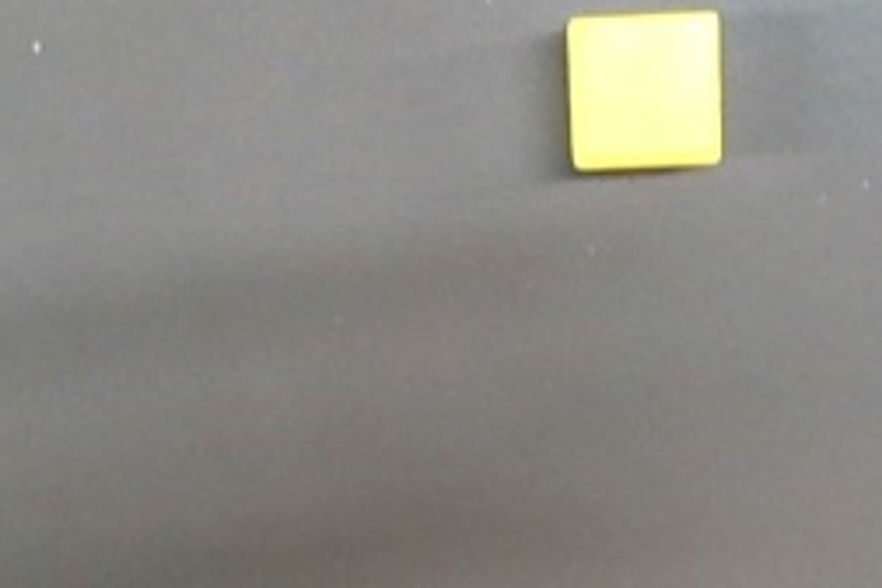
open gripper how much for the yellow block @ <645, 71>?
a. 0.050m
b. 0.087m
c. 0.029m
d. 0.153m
a.
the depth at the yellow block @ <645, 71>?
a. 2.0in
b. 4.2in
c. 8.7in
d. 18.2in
d.
